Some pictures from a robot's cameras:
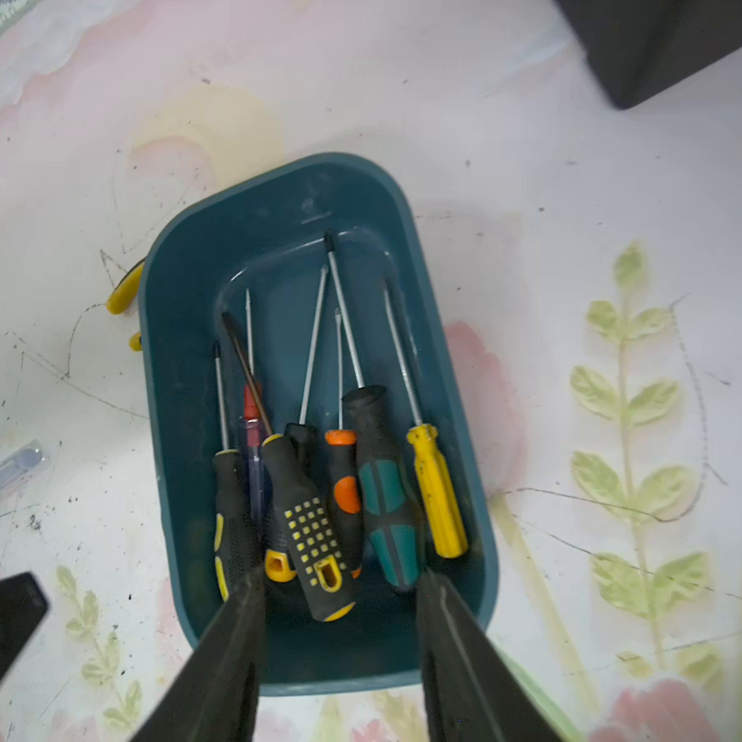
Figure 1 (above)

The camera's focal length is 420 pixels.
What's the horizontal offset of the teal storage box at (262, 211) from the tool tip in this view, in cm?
Something like 5 centimetres to the left.
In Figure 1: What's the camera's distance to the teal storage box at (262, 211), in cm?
It's roughly 26 centimetres from the lens.
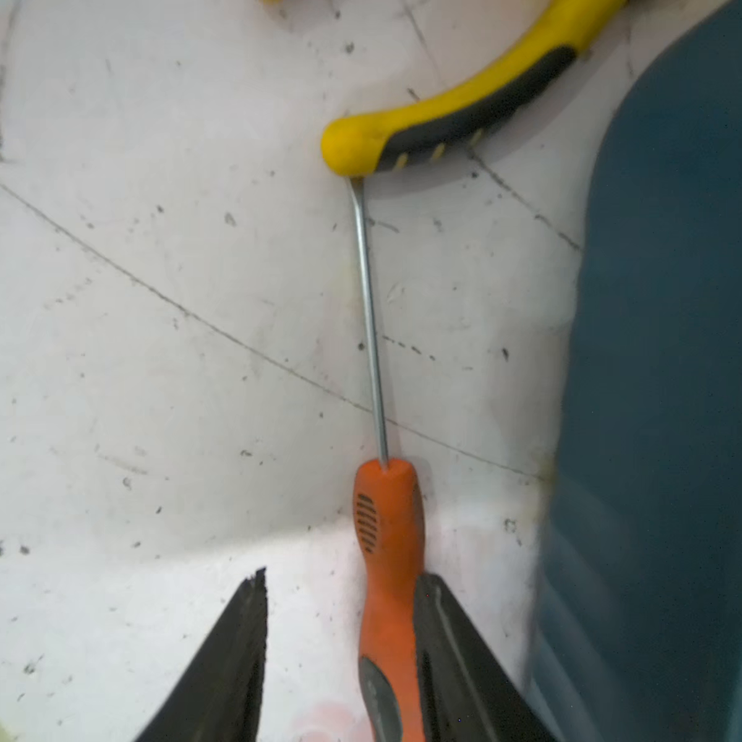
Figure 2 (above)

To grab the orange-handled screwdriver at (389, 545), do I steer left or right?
That's right.
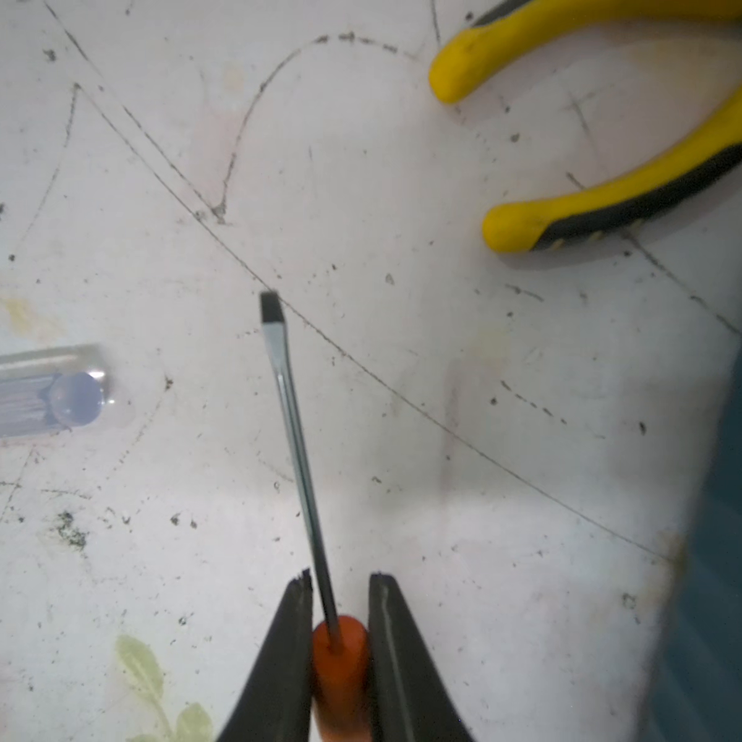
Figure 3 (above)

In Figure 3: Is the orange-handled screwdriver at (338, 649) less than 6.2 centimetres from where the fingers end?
yes
